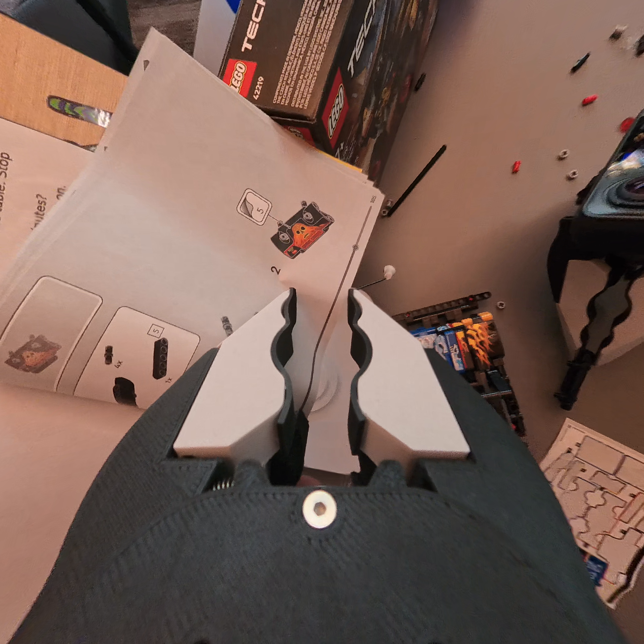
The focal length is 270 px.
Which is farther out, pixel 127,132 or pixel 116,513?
Pixel 127,132.

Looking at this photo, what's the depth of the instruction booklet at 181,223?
Close to 0.122 m.

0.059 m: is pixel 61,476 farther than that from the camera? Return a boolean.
true

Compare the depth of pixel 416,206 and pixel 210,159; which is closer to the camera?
Pixel 210,159, it seems.

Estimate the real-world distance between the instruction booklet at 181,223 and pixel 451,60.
Best guess: 0.376 m.

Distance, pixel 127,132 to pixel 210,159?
It comes to 0.033 m.

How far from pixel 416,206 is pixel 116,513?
Estimated: 0.347 m.

